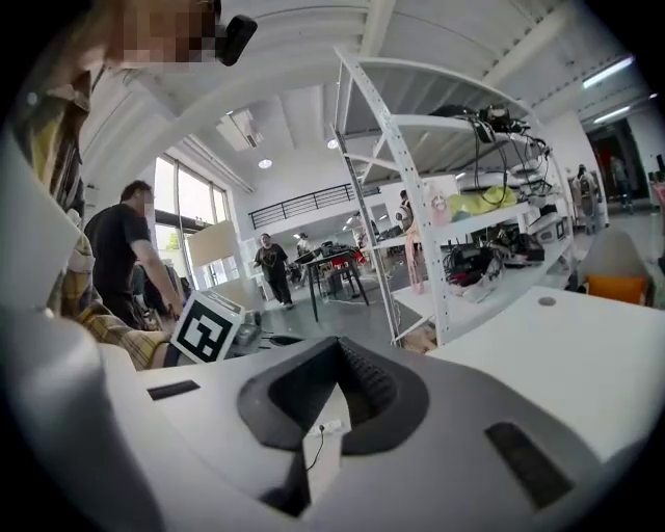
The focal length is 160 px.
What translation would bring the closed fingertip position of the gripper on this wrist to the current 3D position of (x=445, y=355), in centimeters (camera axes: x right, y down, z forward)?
(25.8, 16.9, 18.2)

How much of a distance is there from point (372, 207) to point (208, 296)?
7716 millimetres

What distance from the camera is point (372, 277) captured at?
344.2cm

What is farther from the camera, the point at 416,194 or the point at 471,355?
the point at 416,194

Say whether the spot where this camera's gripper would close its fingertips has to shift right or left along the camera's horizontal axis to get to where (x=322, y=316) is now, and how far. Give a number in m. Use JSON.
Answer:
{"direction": "left", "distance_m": 0.193}

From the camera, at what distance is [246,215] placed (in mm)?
6589

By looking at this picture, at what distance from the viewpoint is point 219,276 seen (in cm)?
282.8

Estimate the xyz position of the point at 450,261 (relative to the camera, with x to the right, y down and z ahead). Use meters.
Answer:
(0.793, 0.005, 0.961)

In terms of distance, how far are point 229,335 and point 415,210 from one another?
1.750ft

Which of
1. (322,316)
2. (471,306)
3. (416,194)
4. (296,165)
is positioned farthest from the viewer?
(296,165)

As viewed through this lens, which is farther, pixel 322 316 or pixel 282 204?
pixel 282 204

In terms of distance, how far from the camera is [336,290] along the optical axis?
325.2 centimetres

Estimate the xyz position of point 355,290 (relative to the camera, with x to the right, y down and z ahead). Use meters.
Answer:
(0.343, 0.552, 2.848)

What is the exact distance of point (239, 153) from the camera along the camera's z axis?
4.889 metres

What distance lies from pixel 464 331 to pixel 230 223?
3475mm

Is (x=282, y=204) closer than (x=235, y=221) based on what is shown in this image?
No

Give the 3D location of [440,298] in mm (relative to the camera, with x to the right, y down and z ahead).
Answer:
(342, 127, 460)

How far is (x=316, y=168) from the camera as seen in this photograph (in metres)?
6.605

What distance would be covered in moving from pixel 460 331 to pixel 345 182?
24.698 feet

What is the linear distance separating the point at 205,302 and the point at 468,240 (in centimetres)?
415.2

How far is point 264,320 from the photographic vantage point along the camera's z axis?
2541 mm

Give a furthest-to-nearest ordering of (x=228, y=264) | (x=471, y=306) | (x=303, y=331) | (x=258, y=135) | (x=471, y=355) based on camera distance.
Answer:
(x=258, y=135)
(x=228, y=264)
(x=303, y=331)
(x=471, y=306)
(x=471, y=355)

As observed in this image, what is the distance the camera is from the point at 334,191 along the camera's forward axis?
6.942m

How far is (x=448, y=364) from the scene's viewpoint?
0.219ft

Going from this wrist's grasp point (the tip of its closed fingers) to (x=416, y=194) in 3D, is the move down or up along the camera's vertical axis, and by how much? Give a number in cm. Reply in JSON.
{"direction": "up", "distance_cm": 26.0}

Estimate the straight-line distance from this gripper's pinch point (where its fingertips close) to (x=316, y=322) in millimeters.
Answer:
1959
